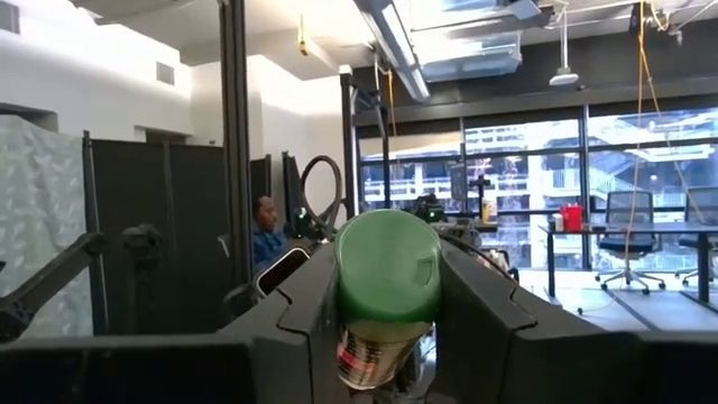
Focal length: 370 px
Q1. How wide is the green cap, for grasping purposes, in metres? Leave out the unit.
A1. 0.025

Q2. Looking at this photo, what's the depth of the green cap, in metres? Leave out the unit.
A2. 0.094

